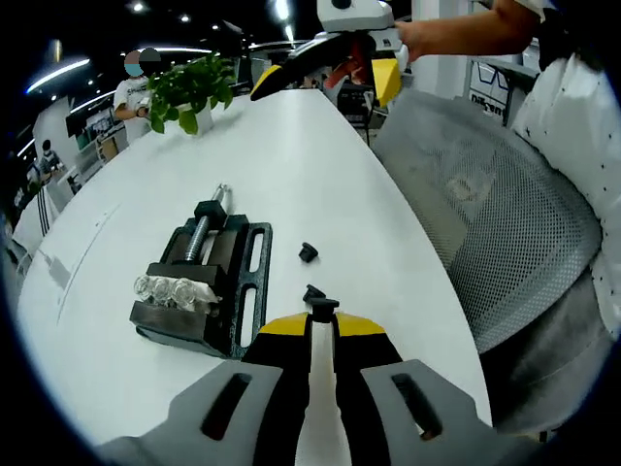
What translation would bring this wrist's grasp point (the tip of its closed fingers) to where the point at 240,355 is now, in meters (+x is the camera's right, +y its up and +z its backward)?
(-0.063, -0.040, -0.009)

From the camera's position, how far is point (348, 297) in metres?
0.173

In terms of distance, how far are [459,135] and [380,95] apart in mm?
212

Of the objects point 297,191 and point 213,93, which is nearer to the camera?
point 297,191

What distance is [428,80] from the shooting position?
1.673m

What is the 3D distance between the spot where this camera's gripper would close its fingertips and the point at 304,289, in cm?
6.6

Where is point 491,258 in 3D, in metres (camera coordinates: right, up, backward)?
(0.187, -0.035, -0.161)

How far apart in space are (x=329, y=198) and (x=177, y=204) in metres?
0.249

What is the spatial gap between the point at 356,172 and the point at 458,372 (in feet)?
1.058

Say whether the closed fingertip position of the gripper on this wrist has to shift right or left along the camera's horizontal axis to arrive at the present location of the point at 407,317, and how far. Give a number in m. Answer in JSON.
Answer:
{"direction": "right", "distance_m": 0.074}

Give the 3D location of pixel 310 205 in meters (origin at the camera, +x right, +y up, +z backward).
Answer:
(-0.010, 0.028, -0.271)

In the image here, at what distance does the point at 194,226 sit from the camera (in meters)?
0.203

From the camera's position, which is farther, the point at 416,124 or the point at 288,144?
the point at 288,144

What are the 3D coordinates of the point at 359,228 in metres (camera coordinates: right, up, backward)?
(0.048, -0.002, -0.238)

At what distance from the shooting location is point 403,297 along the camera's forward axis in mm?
170

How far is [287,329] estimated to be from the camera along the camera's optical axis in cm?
9.0

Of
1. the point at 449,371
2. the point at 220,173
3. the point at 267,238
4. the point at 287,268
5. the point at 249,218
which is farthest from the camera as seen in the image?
the point at 220,173

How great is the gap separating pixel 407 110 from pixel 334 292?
36.4 centimetres

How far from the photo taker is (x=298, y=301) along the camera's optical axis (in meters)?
0.170

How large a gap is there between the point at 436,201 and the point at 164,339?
35.0 cm

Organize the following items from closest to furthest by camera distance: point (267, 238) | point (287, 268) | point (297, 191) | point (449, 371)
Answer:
1. point (449, 371)
2. point (287, 268)
3. point (267, 238)
4. point (297, 191)

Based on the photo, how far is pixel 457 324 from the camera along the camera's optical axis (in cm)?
14.3

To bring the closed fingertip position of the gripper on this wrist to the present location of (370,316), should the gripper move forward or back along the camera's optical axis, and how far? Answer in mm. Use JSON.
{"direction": "forward", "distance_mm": 43}

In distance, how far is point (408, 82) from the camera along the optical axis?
1771 millimetres

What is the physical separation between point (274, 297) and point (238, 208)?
0.488ft

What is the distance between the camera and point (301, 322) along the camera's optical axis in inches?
3.85

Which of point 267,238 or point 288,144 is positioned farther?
point 288,144
